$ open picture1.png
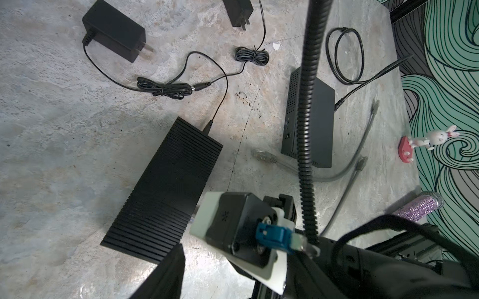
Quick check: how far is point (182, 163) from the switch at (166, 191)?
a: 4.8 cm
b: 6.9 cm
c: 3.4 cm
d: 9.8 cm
c
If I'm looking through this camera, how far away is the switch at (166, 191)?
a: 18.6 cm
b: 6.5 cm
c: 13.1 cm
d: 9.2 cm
a
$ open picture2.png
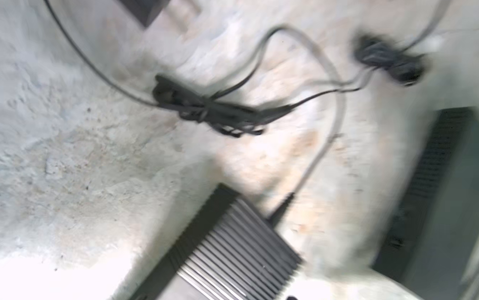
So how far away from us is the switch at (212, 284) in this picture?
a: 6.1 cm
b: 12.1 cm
b
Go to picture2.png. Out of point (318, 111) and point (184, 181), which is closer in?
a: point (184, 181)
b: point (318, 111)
a
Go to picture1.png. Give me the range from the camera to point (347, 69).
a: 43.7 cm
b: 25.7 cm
a
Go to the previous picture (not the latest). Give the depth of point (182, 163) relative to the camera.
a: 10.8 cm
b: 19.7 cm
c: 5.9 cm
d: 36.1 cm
b
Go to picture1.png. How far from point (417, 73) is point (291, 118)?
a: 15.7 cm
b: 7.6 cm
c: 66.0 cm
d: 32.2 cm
c
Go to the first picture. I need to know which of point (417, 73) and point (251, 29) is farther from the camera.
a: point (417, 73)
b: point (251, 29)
a
